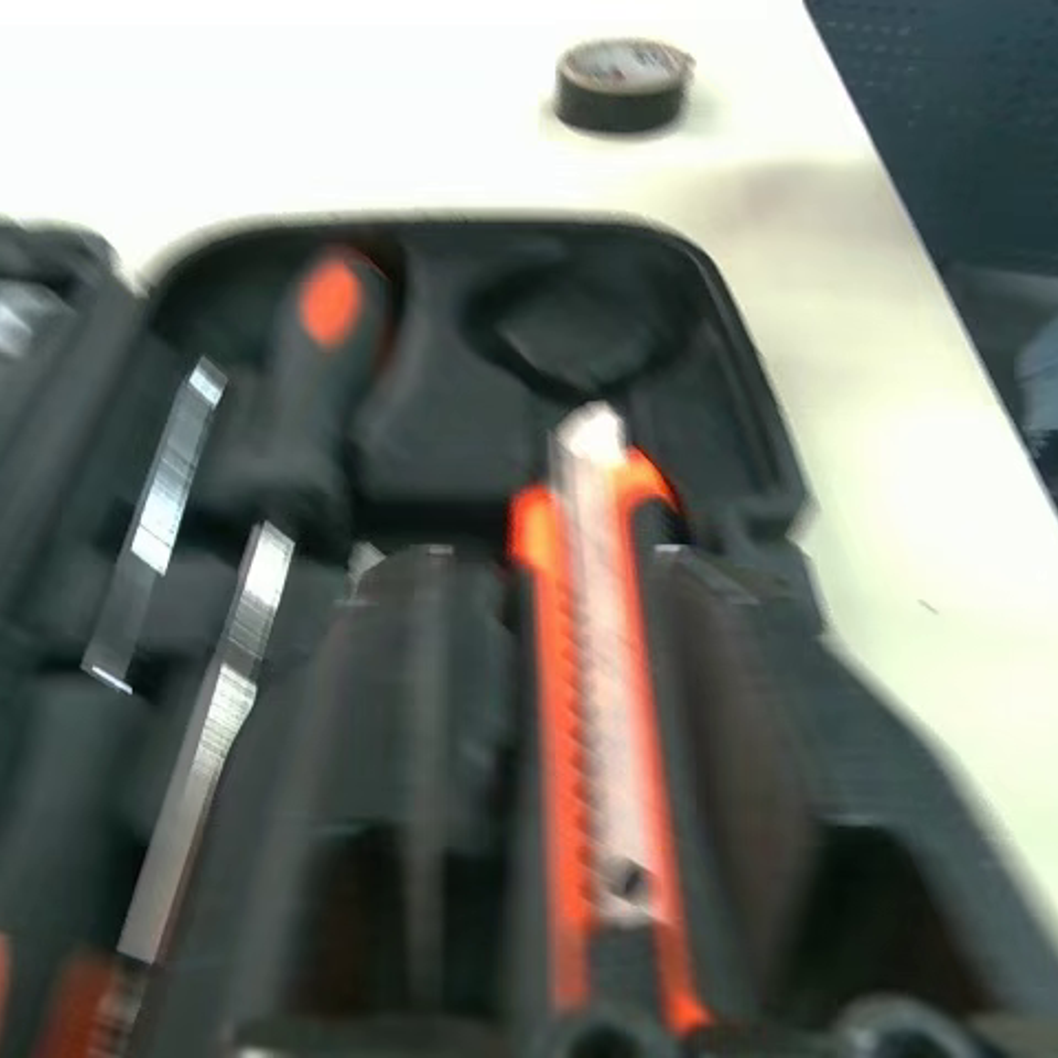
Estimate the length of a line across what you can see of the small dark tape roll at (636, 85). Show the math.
Physical size ≈ 4.8 cm
Opposite edges: (558, 85), (688, 85)
Apparent size = 688 - 558 = 130 px
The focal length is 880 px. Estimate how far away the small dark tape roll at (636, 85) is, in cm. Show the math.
Distance = focal length · physical size / apparent size = 880 · 4.8 / 130 = 32.5 cm
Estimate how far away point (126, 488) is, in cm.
16.8
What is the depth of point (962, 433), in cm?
21.1
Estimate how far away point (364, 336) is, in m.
0.20
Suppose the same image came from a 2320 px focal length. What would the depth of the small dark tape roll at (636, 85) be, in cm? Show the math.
Distance = focal length · physical size / apparent size = 2320 · 4.8 / 130 = 85.7 cm
